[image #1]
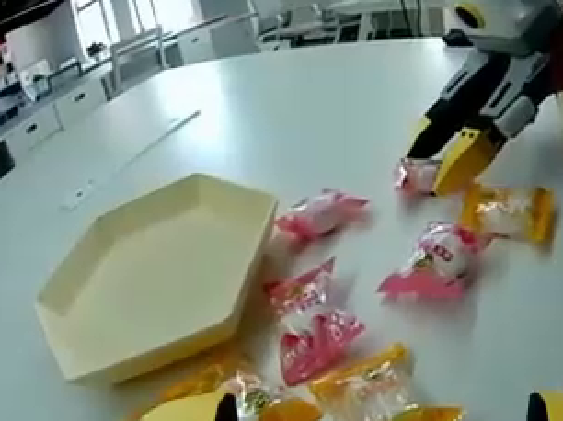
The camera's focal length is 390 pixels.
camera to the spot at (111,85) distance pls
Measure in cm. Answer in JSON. {"answer_cm": 245.3}
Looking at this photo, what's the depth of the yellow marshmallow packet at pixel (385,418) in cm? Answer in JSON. {"answer_cm": 13.9}
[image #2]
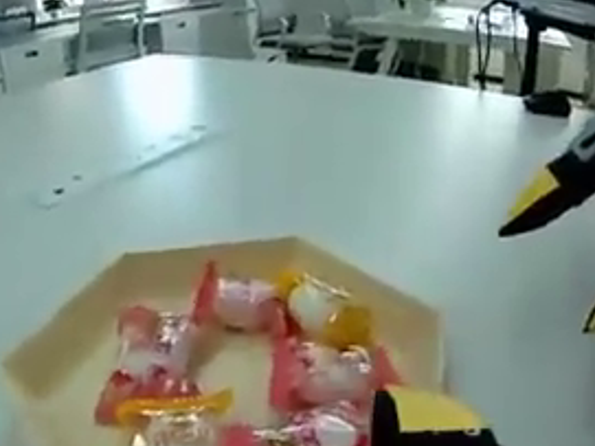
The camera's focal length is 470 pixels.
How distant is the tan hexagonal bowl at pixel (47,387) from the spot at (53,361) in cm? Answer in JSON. {"answer_cm": 1.5}
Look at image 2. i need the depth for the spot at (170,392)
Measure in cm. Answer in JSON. {"answer_cm": 19.5}
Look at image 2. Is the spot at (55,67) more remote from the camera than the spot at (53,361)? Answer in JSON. {"answer": true}
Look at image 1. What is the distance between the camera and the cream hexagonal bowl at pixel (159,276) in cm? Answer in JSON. {"answer_cm": 29.2}
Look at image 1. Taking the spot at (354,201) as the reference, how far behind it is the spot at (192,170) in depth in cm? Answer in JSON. {"answer_cm": 17.0}
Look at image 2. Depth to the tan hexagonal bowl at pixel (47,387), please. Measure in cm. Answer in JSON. {"answer_cm": 19.7}
